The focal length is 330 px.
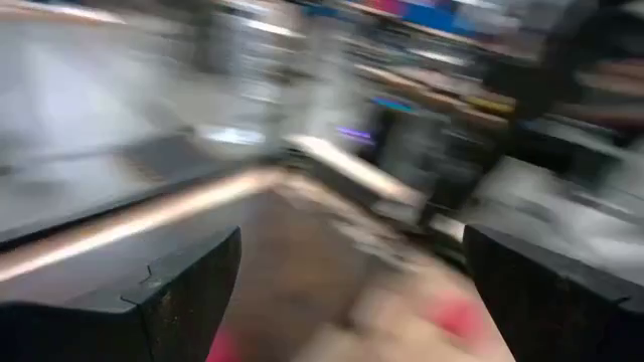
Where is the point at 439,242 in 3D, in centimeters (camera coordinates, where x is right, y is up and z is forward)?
(21.2, -10.8, 60.0)

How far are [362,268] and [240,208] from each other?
0.765ft

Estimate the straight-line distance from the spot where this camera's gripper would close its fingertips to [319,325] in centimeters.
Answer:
34.6

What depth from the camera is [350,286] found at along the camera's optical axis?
0.486m

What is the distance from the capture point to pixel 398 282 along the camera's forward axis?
1.709 ft

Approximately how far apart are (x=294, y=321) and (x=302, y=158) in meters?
0.413

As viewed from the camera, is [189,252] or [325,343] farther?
[325,343]

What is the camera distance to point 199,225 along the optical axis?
0.510 m

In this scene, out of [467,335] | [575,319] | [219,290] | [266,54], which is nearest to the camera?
[575,319]

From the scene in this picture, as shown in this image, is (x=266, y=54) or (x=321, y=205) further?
(x=266, y=54)

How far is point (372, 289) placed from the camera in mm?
493

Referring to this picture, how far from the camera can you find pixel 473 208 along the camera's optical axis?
0.525 meters

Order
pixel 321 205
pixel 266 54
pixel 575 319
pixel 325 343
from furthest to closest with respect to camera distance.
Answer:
1. pixel 266 54
2. pixel 321 205
3. pixel 325 343
4. pixel 575 319

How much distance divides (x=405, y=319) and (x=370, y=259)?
11.5cm

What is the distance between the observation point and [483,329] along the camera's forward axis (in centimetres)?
47.1

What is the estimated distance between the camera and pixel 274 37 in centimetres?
227.0

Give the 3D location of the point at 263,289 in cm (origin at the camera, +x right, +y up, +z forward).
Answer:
(-8.3, -14.2, 44.2)

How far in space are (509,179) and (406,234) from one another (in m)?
0.220

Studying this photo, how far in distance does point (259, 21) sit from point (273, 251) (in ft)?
7.013

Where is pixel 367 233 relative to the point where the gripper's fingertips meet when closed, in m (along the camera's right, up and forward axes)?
(0.071, -0.073, 0.495)

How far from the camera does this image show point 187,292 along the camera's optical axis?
0.070 meters

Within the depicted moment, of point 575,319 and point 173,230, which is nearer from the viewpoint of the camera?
point 575,319

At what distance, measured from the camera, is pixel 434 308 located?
0.492 metres

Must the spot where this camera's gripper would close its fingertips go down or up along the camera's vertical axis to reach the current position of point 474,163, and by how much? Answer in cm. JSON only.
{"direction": "up", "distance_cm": 5.1}

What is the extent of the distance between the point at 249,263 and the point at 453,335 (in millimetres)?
307

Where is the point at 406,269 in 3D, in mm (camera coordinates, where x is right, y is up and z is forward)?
(138, -145, 548)

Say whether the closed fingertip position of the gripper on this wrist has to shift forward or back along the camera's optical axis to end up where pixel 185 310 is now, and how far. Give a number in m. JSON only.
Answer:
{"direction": "back", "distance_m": 0.040}
